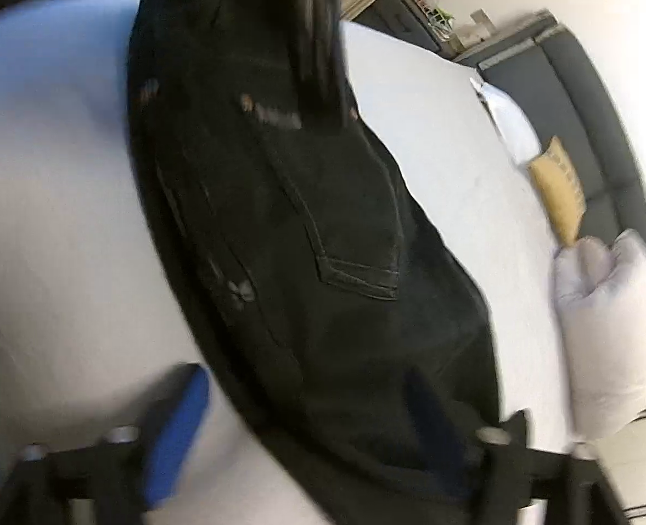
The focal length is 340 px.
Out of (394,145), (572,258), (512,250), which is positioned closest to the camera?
(394,145)

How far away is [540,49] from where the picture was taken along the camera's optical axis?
3.864 ft

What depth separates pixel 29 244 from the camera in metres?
0.10

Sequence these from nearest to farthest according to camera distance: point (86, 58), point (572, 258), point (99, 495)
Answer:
point (99, 495) < point (86, 58) < point (572, 258)

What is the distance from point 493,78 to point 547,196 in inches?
27.47

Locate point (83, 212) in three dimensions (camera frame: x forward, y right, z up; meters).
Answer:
(0.120, -0.104, 0.023)

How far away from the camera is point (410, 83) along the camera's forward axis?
51.7 cm

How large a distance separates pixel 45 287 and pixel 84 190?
0.05 metres

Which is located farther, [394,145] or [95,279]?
[394,145]

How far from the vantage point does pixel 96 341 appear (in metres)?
0.11

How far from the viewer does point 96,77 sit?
13.6 cm

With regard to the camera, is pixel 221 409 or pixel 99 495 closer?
pixel 99 495

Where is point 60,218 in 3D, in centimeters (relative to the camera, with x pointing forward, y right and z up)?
(11.1, -11.0, 2.0)

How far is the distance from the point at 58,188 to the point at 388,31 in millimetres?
1658

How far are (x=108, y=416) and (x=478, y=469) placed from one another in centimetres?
12.8

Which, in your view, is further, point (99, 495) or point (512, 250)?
point (512, 250)

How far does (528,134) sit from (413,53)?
0.88 m

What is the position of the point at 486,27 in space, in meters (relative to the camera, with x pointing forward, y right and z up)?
(1.310, 0.876, 1.238)

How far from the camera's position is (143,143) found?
146 millimetres

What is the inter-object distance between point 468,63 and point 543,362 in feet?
4.78

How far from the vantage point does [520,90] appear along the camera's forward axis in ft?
4.34

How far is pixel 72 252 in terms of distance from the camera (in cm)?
11.2

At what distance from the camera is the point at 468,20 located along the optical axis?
133.6 centimetres
